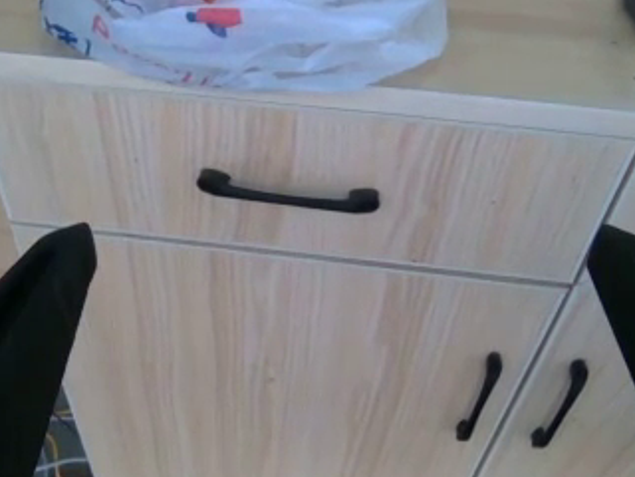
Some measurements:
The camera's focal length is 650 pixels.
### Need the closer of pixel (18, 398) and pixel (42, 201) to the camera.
pixel (18, 398)

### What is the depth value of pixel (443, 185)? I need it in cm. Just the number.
46.0

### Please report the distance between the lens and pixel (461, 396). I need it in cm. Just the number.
61.4

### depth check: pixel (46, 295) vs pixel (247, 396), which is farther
pixel (247, 396)

